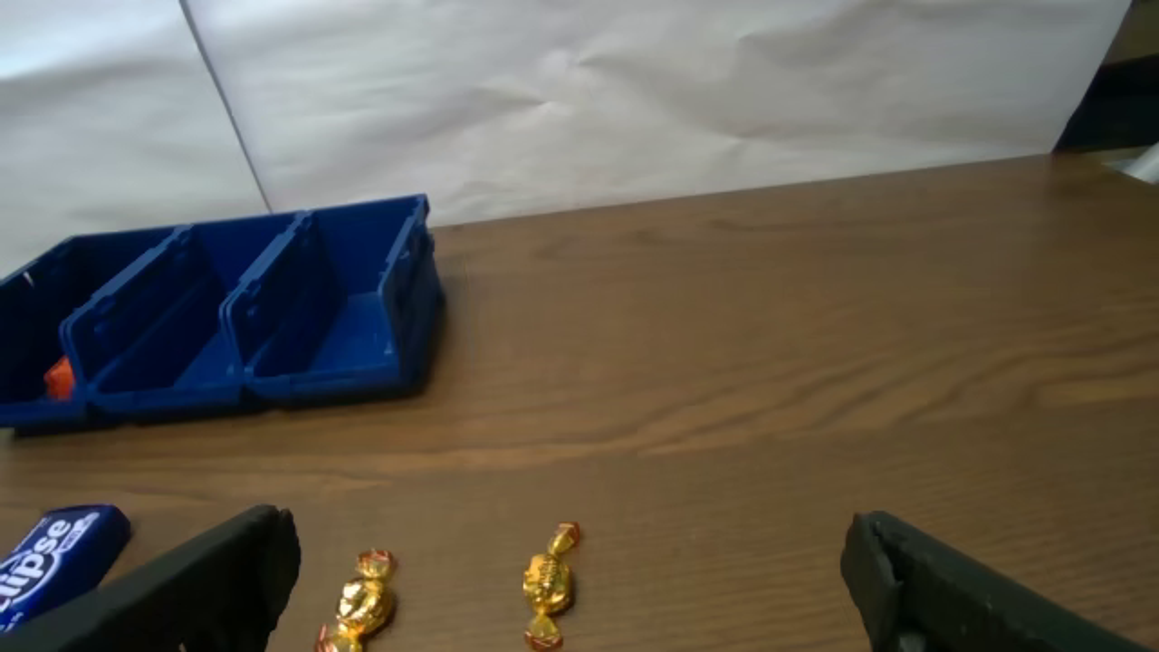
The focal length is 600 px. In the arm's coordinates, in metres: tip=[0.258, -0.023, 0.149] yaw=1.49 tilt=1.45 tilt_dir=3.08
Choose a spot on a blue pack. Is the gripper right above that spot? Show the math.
Blue pack: at (55, 542)
Spot straight below the gripper: below the image
Error right in the image ≈ -0.272 m
Error up in the image ≈ 0.105 m
Image right, in the arm's axes = (cos(yaw), sin(yaw)) = (cos(1.49), sin(1.49)) = (0.081, 0.997)
Image up, in the arm's axes = (-sin(yaw), cos(yaw)) = (-0.997, 0.081)
Move = error right × image right + error up × image up = -0.272 × (0.081, 0.997) + 0.105 × (-0.997, 0.081) = (-0.127, -0.263) m
Goal = tip + move = (0.258, -0.023) + (-0.127, -0.263) = (0.131, -0.286) m
Distance to move = √((-0.127)² + (-0.263)²) = 0.292 m
Lined up (within 0.02 m)? 0.292 ≥ 0.02, so no
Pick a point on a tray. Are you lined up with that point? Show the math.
Tray: at (236, 363)
Spot straight below the gripper: below the image
Error right in the image ≈ -0.227 m
Error up in the image ≈ 0.213 m
Image right, in the arm's axes = (cos(yaw), sin(yaw)) = (cos(1.49), sin(1.49)) = (0.081, 0.997)
Image up, in the arm's axes = (-sin(yaw), cos(yaw)) = (-0.997, 0.081)
Move = error right × image right + error up × image up = -0.227 × (0.081, 0.997) + 0.213 × (-0.997, 0.081) = (-0.231, -0.209) m
Goal = tip + move = (0.258, -0.023) + (-0.231, -0.209) = (0.027, -0.232) m
Distance to move = √((-0.231)² + (-0.209)²) = 0.312 m
Lined up (within 0.02 m)? 0.312 ≥ 0.02, so no
